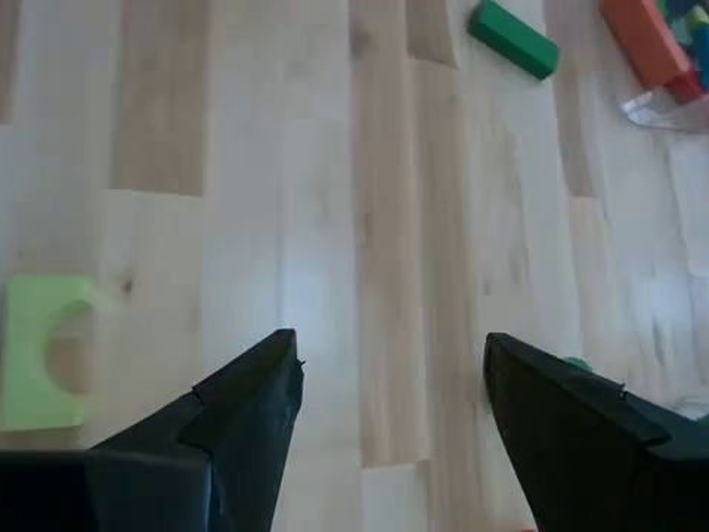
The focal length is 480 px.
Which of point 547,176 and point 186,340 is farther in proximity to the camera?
point 547,176

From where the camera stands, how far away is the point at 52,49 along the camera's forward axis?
0.237 m

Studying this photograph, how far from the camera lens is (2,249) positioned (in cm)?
21.2

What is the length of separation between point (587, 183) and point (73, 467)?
0.401 m

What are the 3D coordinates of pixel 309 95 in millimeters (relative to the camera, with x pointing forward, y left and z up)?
(290, 27, 103)

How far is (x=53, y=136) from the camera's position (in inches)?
9.03

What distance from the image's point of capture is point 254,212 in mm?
263

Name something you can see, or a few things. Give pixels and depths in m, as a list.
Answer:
- light green arch block [40,368]: 0.187 m

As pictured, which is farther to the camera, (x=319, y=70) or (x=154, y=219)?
(x=319, y=70)

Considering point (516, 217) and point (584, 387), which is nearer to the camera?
point (584, 387)

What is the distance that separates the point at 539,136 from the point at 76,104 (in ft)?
1.005

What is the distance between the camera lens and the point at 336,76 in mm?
300

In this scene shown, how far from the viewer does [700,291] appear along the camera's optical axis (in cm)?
40.4

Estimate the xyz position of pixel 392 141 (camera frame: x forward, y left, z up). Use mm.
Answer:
(308, -24, 80)

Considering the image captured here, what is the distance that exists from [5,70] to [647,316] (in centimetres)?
44.2

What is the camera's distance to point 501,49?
1.176 feet

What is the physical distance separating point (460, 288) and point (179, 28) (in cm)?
22.5

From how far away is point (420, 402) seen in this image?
280 millimetres
